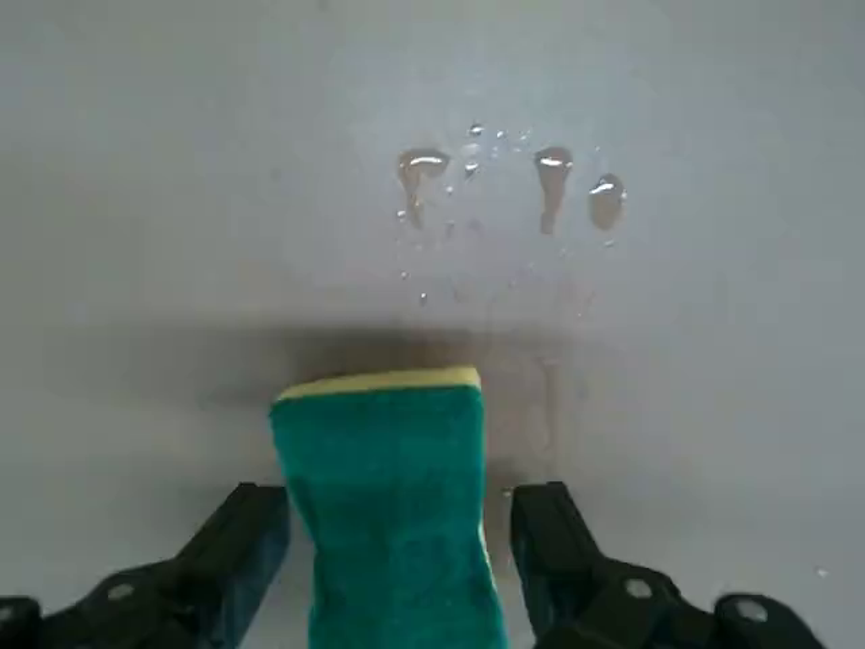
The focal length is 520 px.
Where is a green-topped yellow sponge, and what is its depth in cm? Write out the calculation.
Location: (380, 449)
Endpoints: (305, 524), (481, 506)
Apparent size = √((481 − 305)² + (524 − 506)²) = 177 px
Actual size ≈ 5.7 cm
Distance = focal length × actual size ÷ apparent size = 520 × 5.7 ÷ 177 = 16.7 cm
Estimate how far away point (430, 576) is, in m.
0.17
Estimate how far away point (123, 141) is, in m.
0.18
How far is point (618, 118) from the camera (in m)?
0.18
